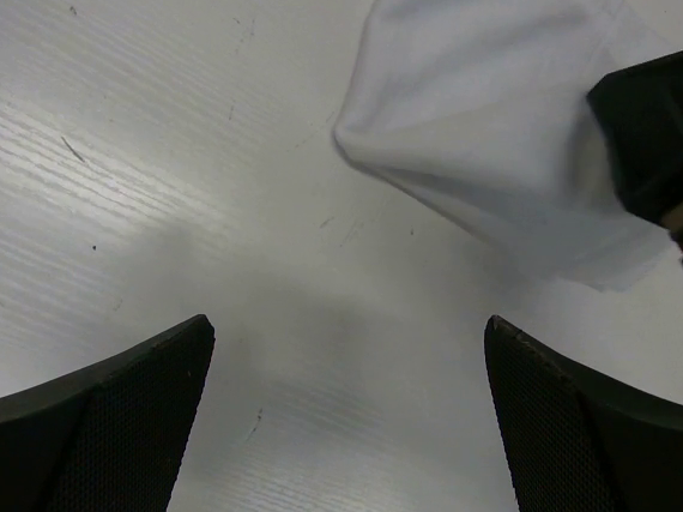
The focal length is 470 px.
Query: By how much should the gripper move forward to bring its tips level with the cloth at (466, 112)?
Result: Approximately 14.4 centimeters.
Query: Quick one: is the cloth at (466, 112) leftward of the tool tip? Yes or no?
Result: No.
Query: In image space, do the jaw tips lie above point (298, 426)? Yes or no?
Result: Yes.
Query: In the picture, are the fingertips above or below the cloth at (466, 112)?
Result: Below.
